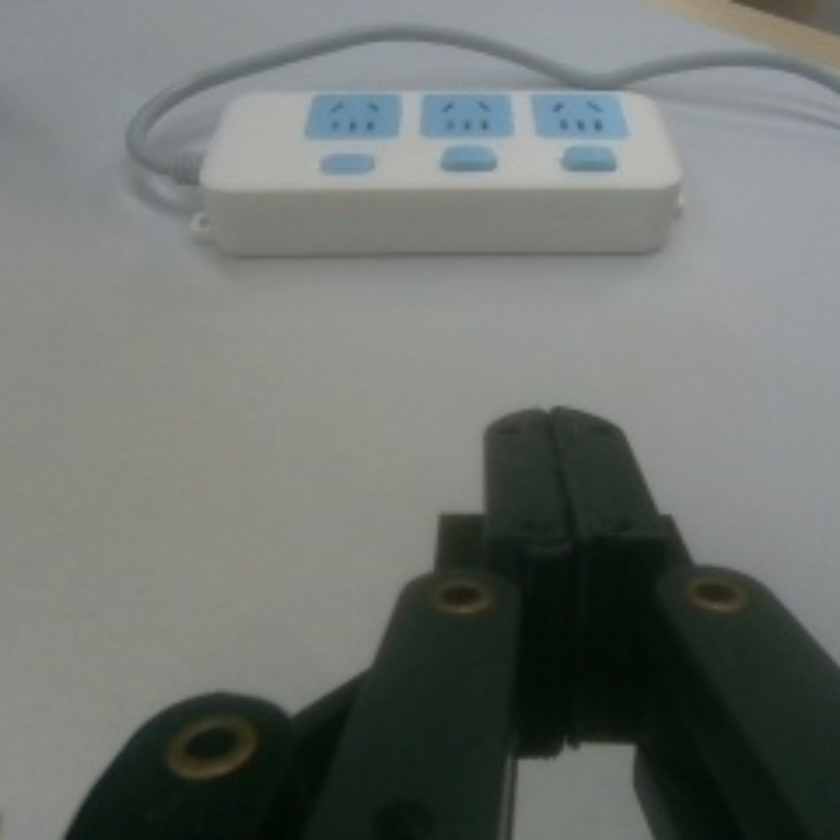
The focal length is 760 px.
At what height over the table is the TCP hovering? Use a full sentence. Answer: The fingertips are 0.081 m off the table.
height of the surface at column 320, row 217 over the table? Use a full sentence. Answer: The surface at column 320, row 217 is 0.018 m above the table.
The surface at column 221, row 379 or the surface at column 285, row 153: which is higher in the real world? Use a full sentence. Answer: The one that's higher is the surface at column 285, row 153.
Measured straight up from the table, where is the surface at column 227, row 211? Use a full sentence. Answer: The surface at column 227, row 211 is 0.020 m above the table.
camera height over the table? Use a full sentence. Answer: The camera is 0.170 m above the table.
